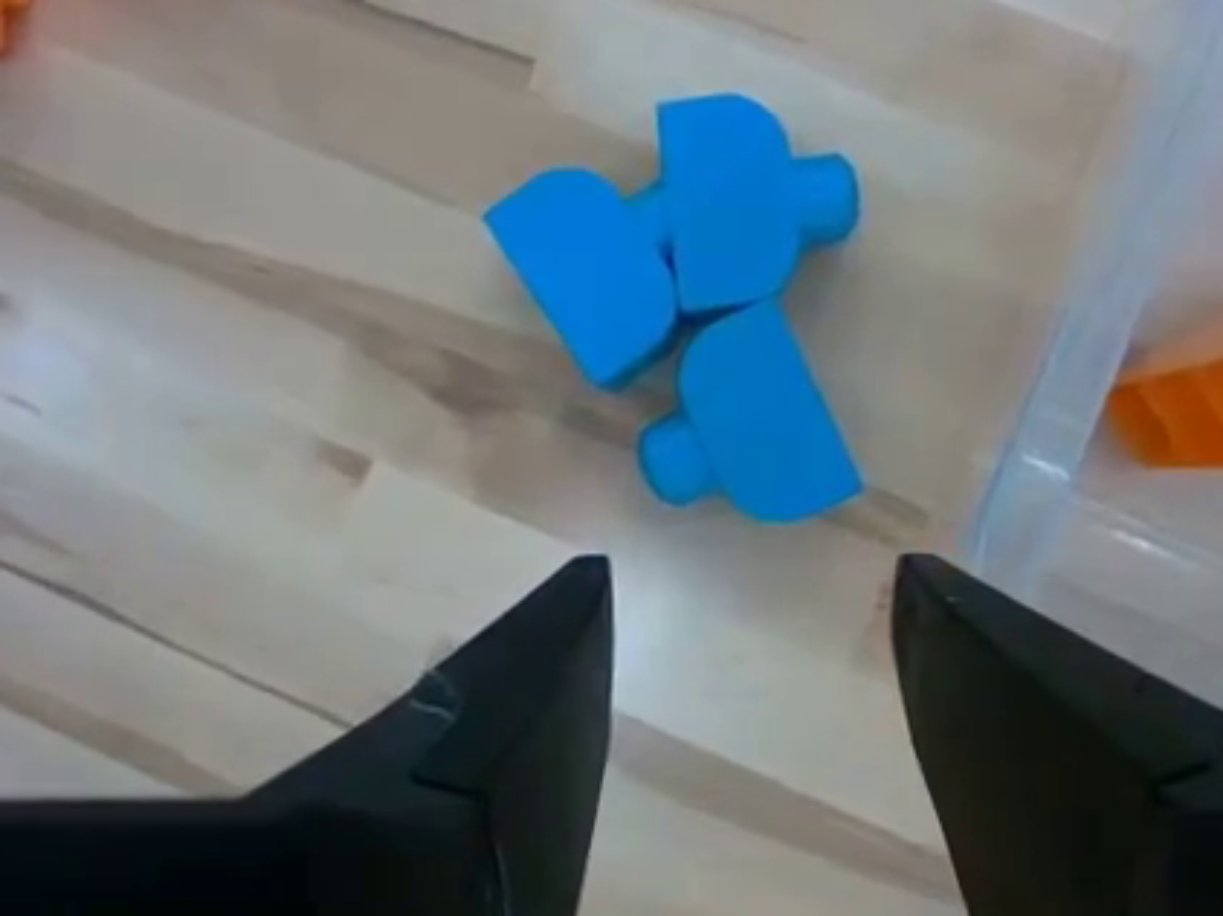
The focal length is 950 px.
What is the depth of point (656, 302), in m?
0.282
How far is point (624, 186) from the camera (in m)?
0.315
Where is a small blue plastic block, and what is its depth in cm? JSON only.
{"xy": [752, 439], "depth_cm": 27.9}
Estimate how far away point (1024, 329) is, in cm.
30.6
